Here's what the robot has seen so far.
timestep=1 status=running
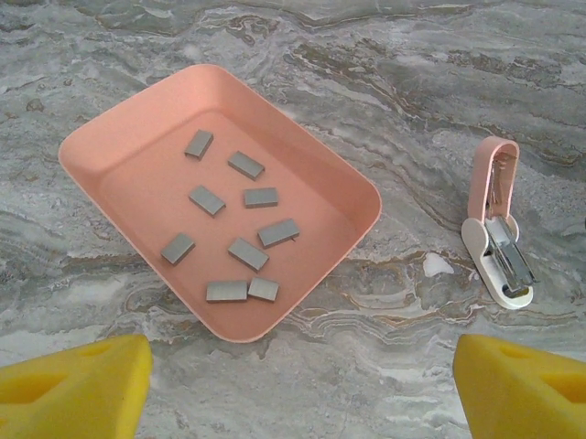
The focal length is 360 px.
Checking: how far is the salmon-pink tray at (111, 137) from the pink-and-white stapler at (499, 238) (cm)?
27.9 centimeters
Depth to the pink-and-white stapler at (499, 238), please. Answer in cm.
24.4 centimeters
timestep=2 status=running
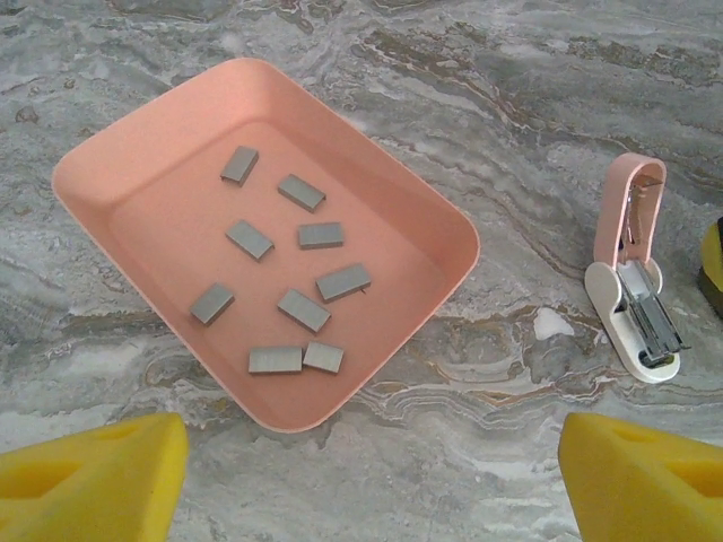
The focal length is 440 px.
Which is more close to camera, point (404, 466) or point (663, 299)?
Point (404, 466)
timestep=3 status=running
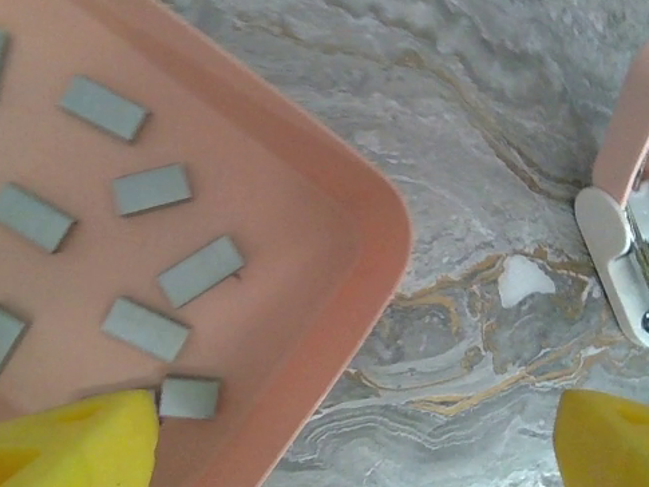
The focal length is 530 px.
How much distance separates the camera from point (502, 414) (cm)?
18.7 centimeters
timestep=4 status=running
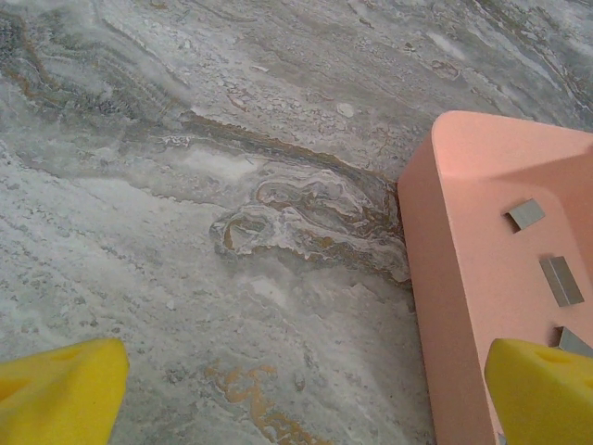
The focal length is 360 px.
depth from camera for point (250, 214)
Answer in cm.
16.8 centimeters
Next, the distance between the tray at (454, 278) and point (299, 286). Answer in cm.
6.4 centimeters
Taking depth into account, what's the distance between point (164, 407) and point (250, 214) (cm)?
8.4 centimeters
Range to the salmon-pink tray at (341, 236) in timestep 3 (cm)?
18.2 centimeters
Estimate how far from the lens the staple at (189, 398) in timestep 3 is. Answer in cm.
17.2 centimeters
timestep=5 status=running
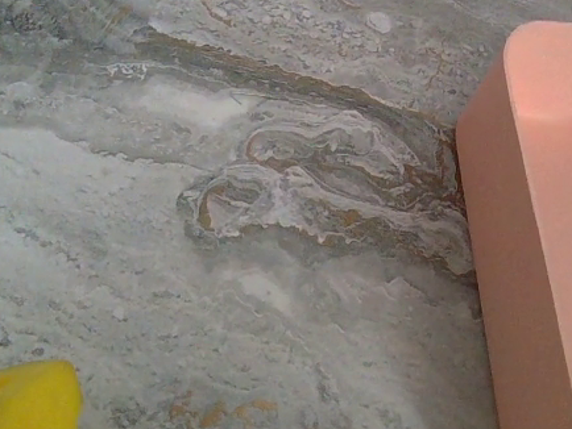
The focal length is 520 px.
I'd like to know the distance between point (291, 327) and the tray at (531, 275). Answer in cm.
6.7 centimeters
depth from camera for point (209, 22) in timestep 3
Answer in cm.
18.4 centimeters
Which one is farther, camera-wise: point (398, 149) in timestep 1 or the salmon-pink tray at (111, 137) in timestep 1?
Point (398, 149) in timestep 1
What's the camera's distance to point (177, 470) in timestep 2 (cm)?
9.0 centimeters
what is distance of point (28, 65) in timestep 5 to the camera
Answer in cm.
16.3 centimeters
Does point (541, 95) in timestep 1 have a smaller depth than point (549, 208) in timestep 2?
Nope
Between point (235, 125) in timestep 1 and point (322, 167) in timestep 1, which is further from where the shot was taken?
Point (235, 125) in timestep 1
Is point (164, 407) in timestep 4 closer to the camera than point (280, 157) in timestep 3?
Yep
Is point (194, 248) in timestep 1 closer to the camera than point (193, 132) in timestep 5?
Nope
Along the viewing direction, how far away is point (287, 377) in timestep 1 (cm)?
21.1 centimeters
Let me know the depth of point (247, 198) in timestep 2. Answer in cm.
25.8 centimeters
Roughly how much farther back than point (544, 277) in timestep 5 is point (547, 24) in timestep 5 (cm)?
2.9 centimeters
